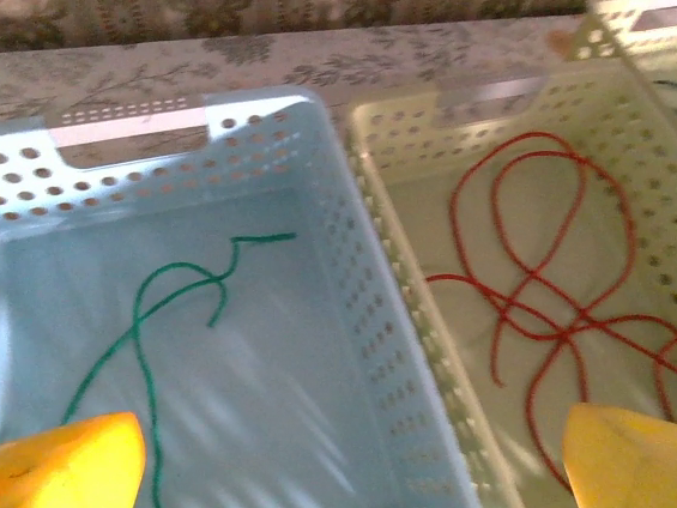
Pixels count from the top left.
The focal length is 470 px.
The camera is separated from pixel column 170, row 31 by 0.395 m.
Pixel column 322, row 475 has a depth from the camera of 0.254 m.
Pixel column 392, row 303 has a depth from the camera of 0.218 m.
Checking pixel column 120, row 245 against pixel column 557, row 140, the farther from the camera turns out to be pixel column 557, row 140.
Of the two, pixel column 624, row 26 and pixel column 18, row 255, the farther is pixel column 624, row 26.
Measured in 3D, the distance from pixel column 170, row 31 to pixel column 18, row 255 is 0.225 m.
